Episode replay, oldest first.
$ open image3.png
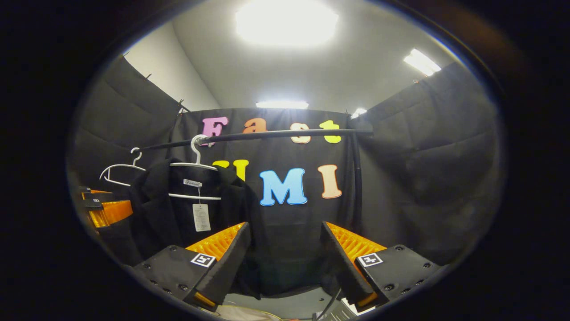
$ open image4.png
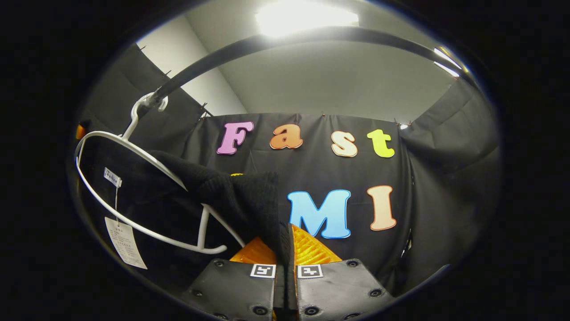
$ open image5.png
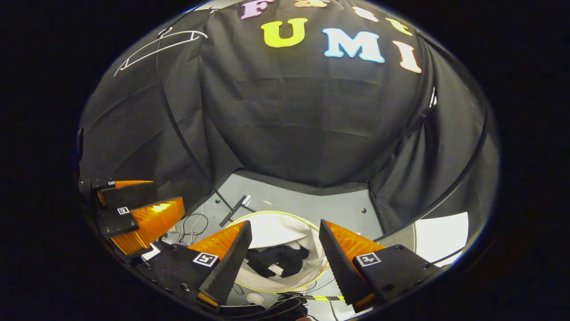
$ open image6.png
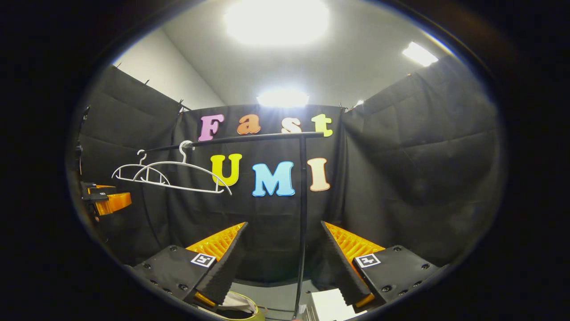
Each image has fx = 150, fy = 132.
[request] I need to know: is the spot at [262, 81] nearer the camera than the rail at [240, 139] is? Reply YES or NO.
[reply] NO
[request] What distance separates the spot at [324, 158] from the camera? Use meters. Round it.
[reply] 1.2 meters
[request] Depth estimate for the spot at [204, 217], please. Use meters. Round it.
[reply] 1.0 meters
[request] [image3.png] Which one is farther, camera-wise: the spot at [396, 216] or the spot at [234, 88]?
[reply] the spot at [234, 88]
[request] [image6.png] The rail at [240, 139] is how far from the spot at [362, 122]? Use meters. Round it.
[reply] 1.0 meters
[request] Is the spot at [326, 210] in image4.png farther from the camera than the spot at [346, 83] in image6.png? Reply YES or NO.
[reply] NO
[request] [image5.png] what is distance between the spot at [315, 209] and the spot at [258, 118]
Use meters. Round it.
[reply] 0.8 meters
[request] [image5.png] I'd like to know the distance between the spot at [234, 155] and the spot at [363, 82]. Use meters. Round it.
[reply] 1.1 meters
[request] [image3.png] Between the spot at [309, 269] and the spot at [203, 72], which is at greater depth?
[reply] the spot at [203, 72]
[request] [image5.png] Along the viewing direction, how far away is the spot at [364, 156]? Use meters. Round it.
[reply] 0.9 meters
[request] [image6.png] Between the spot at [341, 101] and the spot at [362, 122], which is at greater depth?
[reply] the spot at [341, 101]
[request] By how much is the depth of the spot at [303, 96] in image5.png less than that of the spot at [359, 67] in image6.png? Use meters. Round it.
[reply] 1.0 meters
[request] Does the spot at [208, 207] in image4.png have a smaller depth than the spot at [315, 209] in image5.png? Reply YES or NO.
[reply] YES
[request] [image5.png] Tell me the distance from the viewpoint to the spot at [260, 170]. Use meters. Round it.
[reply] 1.1 meters
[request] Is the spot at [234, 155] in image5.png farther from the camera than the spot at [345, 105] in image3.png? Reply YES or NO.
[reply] NO
